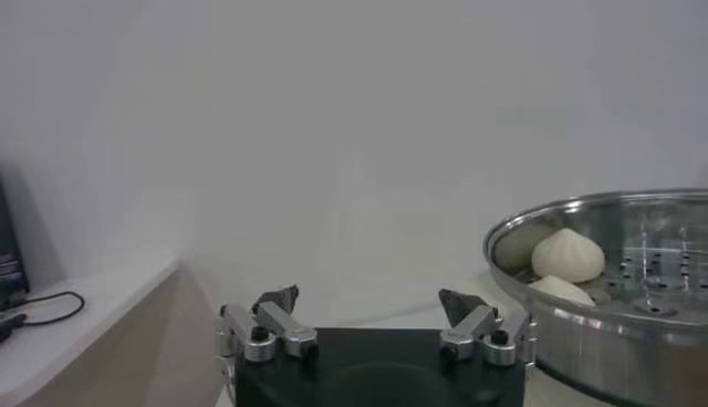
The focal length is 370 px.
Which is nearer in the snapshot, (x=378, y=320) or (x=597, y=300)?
(x=597, y=300)

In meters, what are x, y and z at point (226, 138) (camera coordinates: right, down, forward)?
(-0.221, -0.113, 0.619)

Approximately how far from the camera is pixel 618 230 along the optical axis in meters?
0.43

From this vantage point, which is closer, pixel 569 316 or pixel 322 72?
pixel 569 316

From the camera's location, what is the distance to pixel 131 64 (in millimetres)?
589

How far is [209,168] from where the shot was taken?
0.63 metres

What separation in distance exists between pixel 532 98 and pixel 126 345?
2.894ft

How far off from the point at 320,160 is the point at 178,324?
42.3cm

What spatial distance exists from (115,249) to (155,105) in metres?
0.27

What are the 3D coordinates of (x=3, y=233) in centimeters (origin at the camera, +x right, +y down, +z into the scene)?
(-59.6, 4.9, 61.1)

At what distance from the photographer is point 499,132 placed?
62.2 centimetres

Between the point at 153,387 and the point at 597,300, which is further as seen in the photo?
the point at 153,387

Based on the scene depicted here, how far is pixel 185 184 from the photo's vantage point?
0.64m

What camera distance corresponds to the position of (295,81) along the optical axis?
0.60m

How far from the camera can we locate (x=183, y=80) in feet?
1.96

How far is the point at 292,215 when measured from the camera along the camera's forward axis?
2.138ft

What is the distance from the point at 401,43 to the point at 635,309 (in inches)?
18.77

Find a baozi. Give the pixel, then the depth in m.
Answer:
[566,254], 0.415 m

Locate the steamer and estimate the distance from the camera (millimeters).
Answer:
(586, 212), 440 millimeters
